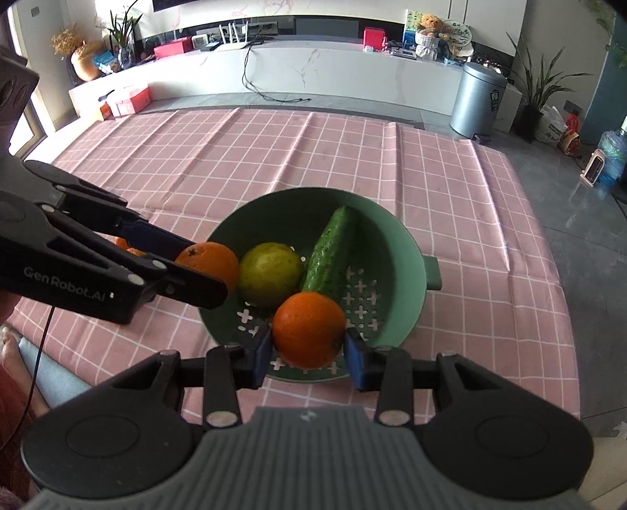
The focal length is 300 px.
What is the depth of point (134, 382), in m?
0.066
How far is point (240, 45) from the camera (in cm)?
140.5
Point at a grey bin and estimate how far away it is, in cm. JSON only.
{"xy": [482, 87], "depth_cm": 106.6}
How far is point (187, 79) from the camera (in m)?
1.545
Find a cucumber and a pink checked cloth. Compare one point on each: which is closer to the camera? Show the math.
Cucumber: pixel (325, 277), depth ≈ 26.7 cm
Pink checked cloth: pixel (186, 169), depth ≈ 45.4 cm
Compare the depths: 26.7 < 45.4
Answer: cucumber
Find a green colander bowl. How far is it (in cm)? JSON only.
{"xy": [390, 277], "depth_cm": 28.9}
